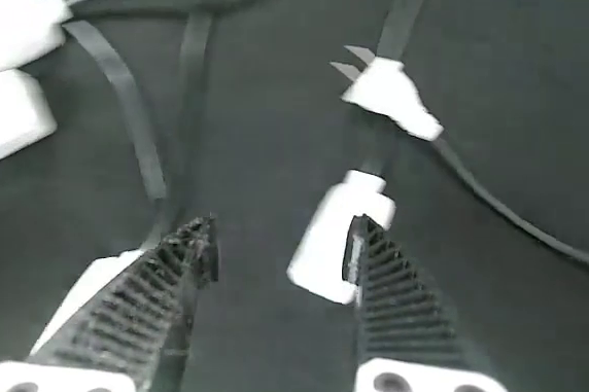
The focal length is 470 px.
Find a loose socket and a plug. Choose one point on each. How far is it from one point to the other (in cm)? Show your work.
Loose socket: pixel (337, 238), depth ≈ 19.9 cm
Plug: pixel (388, 94), depth ≈ 21.2 cm
Difference across the image ≈ 6.8 cm
Depth difference = 21.2 - 19.9 = 1.3 cm
Total distance = √(difference across the image² + depth difference²) = √(6.8² + 1.3²) = 6.9 cm
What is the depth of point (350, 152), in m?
0.224
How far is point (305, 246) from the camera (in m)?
0.219
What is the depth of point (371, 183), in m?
0.202
